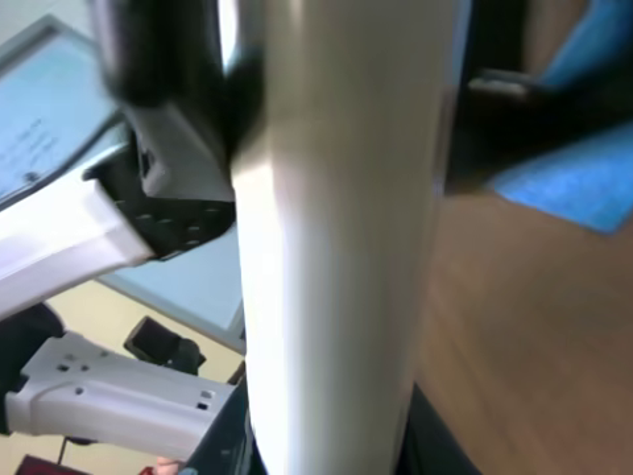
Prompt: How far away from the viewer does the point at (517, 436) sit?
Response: Around 14 in.

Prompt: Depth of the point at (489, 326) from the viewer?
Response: Close to 18 in.

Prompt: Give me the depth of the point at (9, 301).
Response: It's roughly 10 in from the lens.

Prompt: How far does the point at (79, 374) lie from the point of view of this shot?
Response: Maybe 12 in.

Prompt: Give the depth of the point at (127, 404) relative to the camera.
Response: Around 12 in.

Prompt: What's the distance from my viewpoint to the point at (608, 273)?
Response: Depth: 14 in.

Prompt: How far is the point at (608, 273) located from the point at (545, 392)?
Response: 4 in or so.

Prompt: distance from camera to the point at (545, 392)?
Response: 14 in or so.

